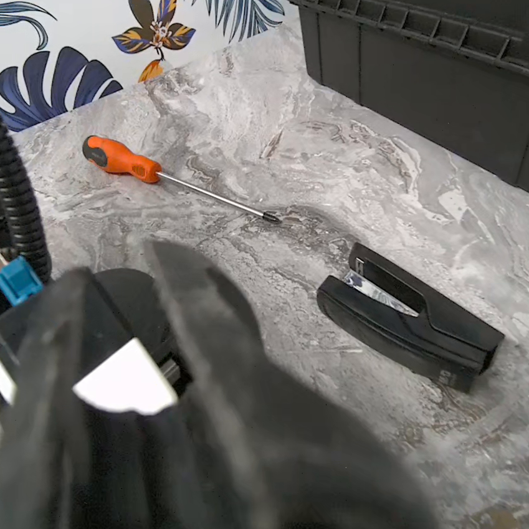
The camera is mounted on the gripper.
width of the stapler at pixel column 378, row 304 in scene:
1.9 inches
